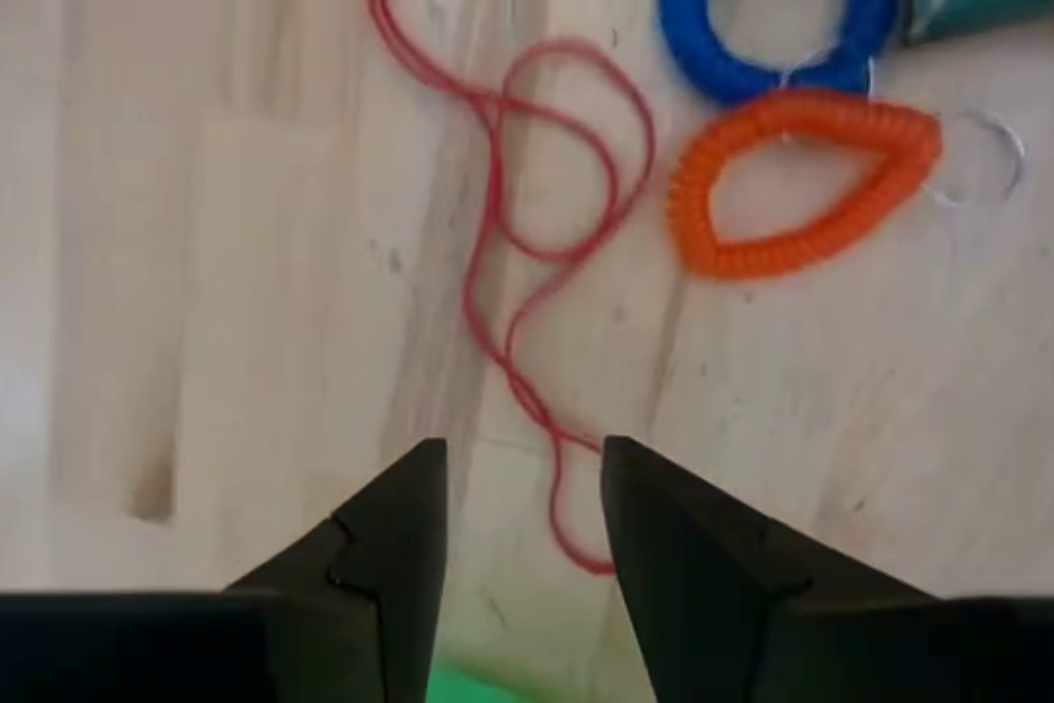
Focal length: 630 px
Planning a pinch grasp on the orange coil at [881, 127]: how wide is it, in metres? 0.041 meters.
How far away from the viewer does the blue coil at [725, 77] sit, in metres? 0.146 meters.
